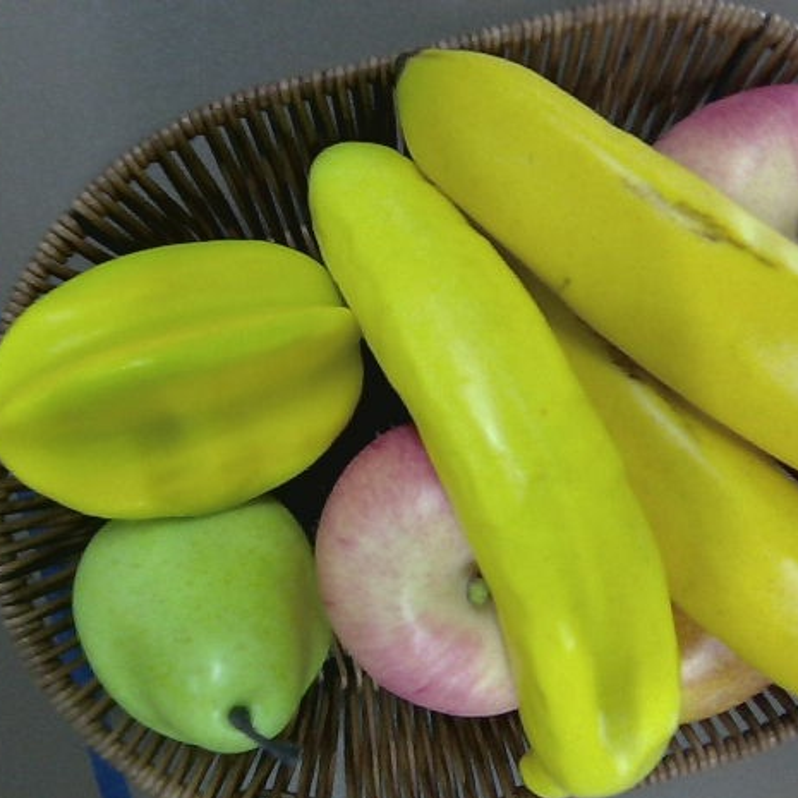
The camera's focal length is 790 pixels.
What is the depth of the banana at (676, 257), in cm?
16.9
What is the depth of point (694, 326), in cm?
17.3
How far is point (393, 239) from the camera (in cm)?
19.3
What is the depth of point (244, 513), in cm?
22.3
